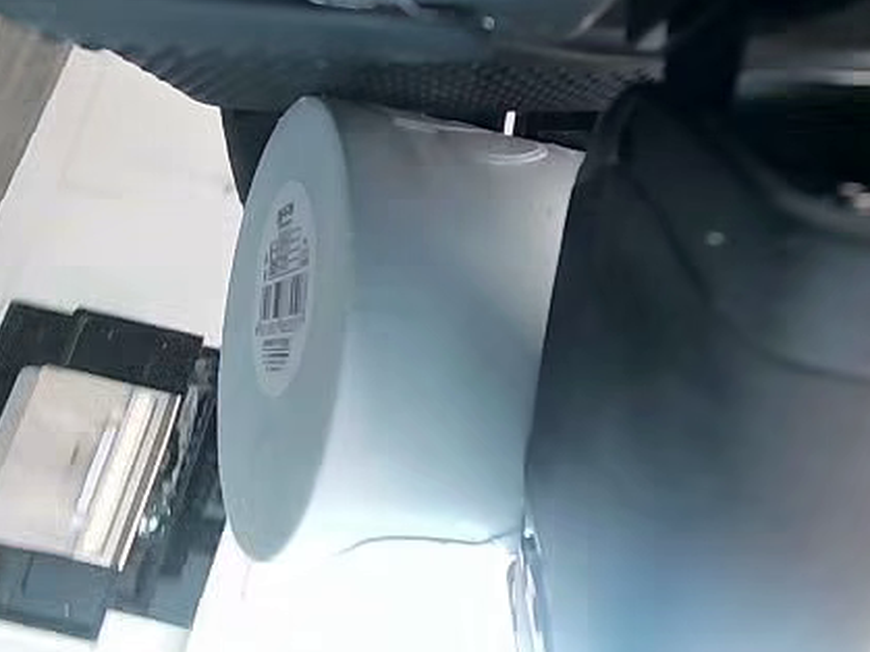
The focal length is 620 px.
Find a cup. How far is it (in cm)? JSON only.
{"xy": [389, 339], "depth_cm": 7.2}
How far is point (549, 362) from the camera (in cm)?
6.7
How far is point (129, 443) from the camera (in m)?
1.10
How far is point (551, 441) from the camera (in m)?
0.07
